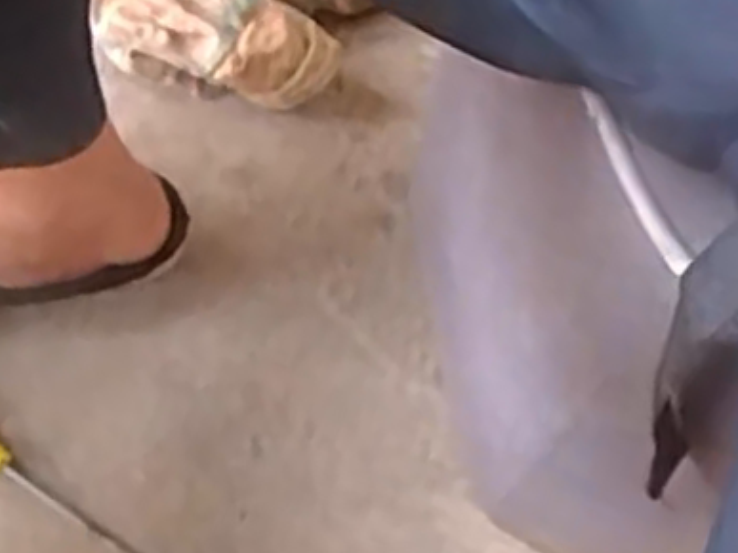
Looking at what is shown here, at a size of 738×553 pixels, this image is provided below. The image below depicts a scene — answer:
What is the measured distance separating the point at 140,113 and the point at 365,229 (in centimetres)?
16.8

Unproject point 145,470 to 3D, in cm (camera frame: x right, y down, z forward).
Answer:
(-12.6, 10.9, 70.0)

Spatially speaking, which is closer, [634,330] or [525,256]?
[634,330]

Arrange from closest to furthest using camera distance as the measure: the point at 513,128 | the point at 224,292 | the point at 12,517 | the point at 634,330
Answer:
the point at 634,330, the point at 513,128, the point at 12,517, the point at 224,292

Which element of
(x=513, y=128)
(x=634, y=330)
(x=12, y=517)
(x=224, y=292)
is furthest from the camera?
(x=224, y=292)

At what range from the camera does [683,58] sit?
0.358m

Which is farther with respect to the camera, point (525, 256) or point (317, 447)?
point (317, 447)

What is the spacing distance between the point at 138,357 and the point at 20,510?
10.9 cm

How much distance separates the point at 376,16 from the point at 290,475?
31.9 cm

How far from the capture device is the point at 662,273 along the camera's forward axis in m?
0.428

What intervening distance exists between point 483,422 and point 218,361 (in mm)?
183

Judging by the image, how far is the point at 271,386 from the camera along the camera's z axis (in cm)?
73.6

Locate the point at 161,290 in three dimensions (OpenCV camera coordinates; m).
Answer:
(-0.126, 0.009, 0.749)

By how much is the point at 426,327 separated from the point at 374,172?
0.370 feet

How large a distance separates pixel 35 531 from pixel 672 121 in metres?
0.443

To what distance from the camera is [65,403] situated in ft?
2.341

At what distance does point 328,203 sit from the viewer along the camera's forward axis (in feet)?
2.590

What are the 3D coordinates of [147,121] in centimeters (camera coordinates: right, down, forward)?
(-14.5, -10.2, 80.8)

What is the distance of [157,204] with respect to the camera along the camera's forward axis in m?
0.709

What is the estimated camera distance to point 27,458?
69.8 centimetres

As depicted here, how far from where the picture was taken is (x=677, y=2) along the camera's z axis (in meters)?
0.353

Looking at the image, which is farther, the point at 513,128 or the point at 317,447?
the point at 317,447

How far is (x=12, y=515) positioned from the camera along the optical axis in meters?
0.683
